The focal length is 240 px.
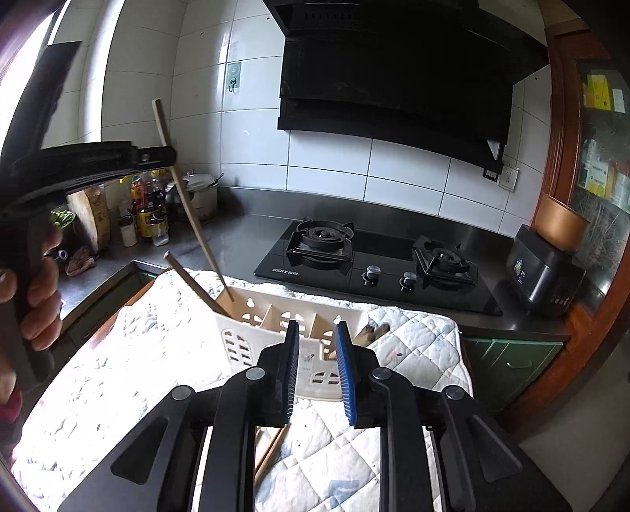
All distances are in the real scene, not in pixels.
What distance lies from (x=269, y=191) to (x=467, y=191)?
0.856m

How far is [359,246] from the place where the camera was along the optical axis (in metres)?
0.862

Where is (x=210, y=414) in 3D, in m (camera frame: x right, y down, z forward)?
(-0.034, 0.047, 0.063)

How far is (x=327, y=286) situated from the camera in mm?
638

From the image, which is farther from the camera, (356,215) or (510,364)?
(356,215)

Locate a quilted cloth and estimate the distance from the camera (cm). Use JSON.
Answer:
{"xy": [118, 355], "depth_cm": 33.1}

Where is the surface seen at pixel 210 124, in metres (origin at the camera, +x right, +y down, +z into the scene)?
(-0.479, -0.665, 0.905)

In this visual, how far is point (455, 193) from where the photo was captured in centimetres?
85.9

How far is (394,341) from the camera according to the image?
0.446 metres

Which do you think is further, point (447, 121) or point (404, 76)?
point (447, 121)

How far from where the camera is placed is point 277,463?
238 millimetres

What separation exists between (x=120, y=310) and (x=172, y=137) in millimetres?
991

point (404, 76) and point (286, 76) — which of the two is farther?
point (286, 76)

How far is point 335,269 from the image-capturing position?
711 mm

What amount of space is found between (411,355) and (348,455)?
23.1cm

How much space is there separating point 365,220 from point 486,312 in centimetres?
60.1

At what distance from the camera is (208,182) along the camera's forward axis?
2.944 ft

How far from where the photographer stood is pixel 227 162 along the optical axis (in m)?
0.989

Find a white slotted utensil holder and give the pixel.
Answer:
(276, 339)
